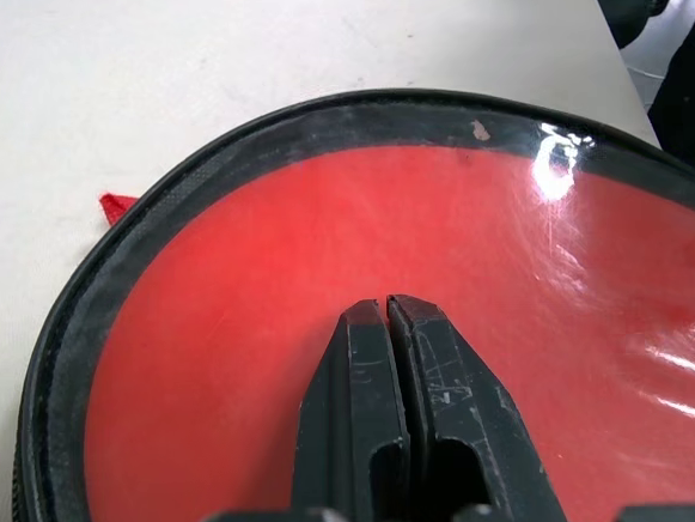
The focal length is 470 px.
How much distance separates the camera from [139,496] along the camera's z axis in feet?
0.280

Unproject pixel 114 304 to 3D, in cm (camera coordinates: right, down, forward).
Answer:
(-5.3, 1.0, 10.6)

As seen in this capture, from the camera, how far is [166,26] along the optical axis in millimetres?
213

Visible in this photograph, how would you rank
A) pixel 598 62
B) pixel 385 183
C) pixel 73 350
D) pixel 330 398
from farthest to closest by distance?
pixel 598 62 > pixel 385 183 > pixel 73 350 > pixel 330 398

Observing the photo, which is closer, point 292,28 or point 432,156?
point 432,156

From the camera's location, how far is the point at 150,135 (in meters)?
0.170

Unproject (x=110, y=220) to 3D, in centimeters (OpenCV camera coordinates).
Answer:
(-7.0, -1.2, 13.8)

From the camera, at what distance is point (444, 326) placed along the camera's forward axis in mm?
81

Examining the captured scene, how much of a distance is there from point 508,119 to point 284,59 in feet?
0.340

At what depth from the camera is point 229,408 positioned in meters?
0.097

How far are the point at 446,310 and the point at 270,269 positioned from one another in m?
0.044

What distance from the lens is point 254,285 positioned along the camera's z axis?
4.49 inches

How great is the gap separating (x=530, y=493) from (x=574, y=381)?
0.059m

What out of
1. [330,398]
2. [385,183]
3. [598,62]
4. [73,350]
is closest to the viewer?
[330,398]

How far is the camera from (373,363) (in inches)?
2.82

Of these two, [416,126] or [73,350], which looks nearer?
[73,350]

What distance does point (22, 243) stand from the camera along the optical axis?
13.7 cm

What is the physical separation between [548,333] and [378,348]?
0.058 m

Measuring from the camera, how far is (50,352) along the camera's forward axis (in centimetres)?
9.4

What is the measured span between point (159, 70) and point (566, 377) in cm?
18.9

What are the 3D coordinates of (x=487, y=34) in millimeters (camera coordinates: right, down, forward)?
(63, -102, 211)

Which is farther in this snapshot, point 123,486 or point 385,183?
point 385,183
